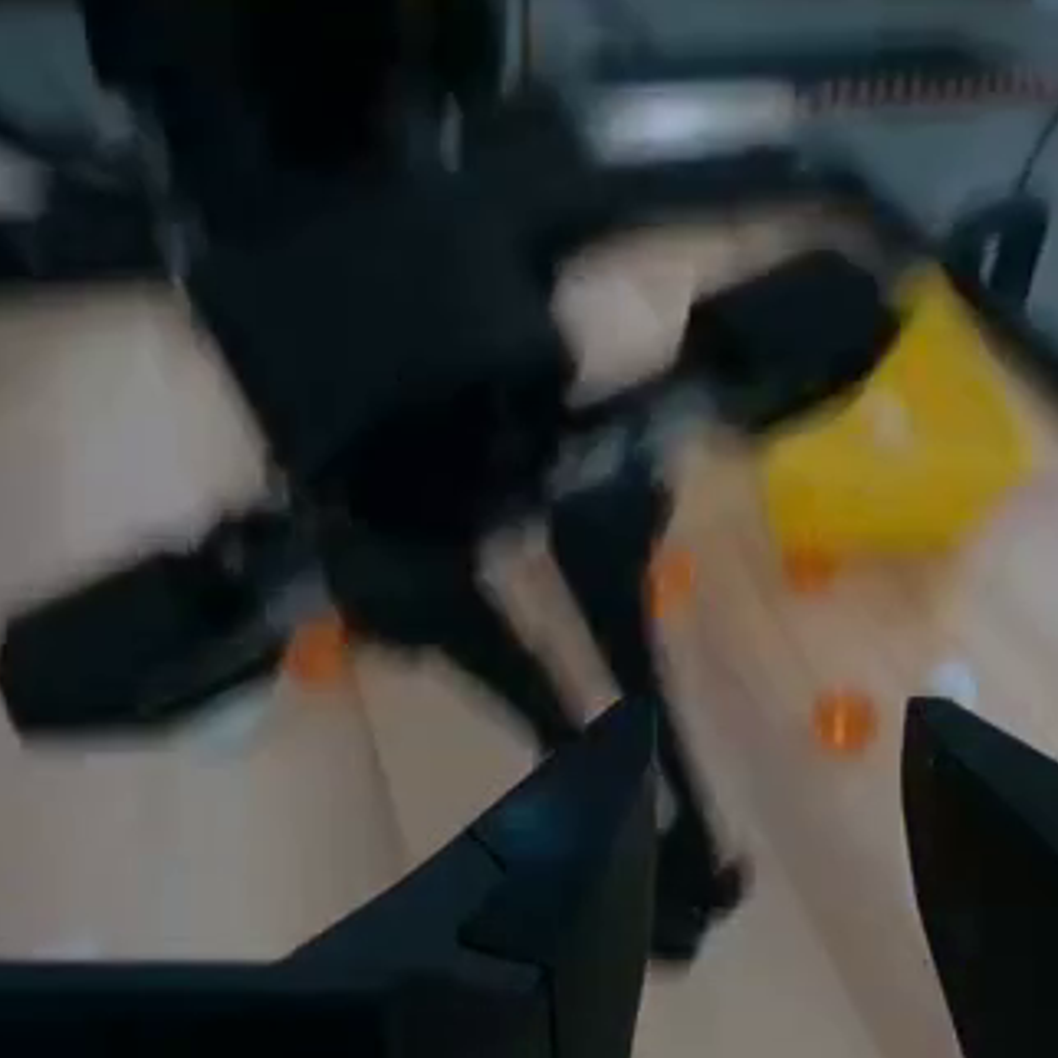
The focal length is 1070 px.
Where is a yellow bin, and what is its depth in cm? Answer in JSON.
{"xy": [885, 474], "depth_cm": 43.4}
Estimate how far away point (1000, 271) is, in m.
0.677
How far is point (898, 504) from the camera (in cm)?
45.3
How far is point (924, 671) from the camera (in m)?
0.425
